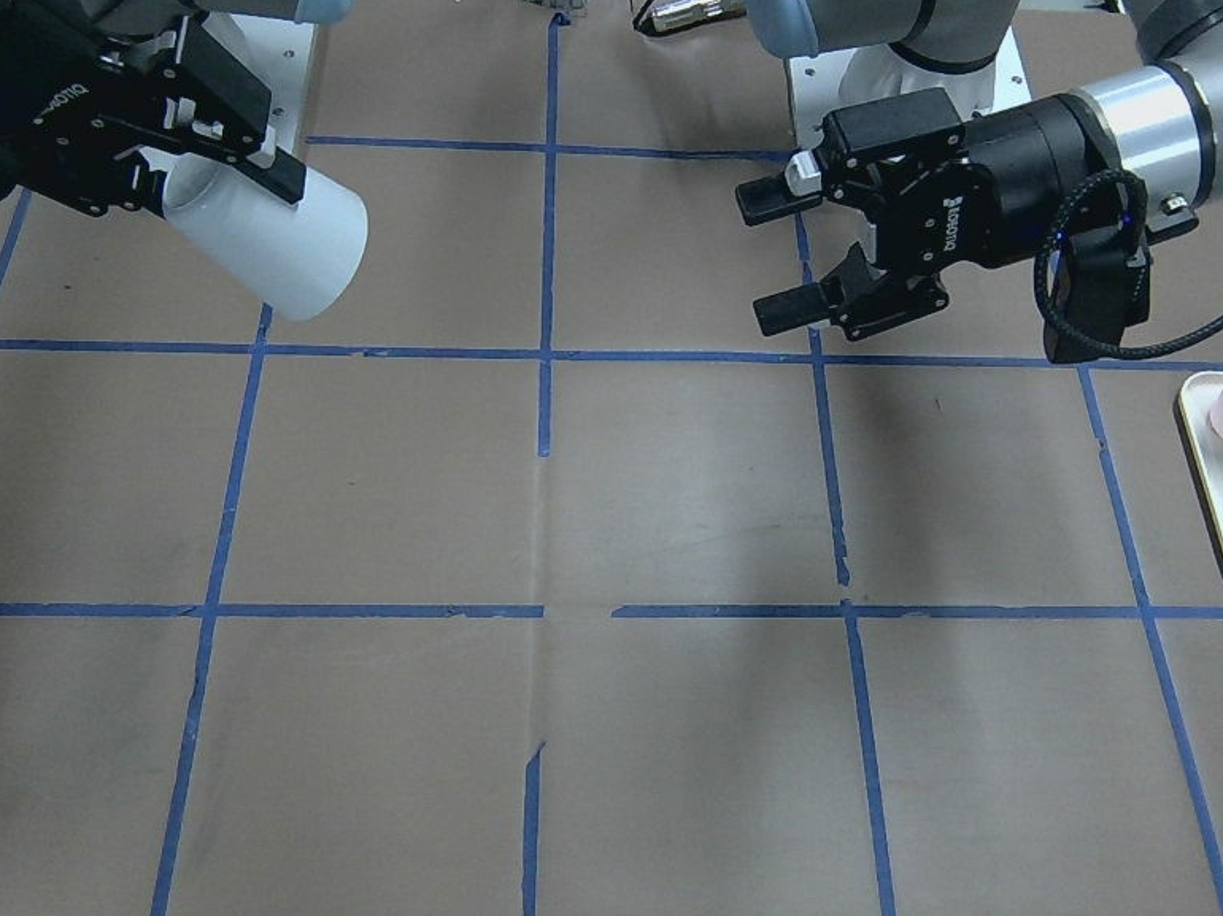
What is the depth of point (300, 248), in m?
0.565
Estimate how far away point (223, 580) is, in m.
0.852
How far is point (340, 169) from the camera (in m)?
1.059
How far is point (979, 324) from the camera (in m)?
1.006
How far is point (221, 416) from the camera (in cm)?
92.4
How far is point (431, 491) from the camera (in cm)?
89.9
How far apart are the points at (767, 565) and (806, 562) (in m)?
0.031
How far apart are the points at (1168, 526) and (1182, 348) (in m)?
0.187
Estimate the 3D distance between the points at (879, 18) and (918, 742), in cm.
59.7
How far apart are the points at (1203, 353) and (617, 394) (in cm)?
52.8
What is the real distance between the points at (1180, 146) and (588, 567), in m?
0.514
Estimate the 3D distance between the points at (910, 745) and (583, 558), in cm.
28.3
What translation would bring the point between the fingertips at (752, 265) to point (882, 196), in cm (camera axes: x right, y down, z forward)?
5.6, -2.5, -4.6
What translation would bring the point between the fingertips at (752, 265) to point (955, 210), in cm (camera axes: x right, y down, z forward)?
9.9, -2.5, -1.6
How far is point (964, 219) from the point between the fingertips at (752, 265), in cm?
10.8
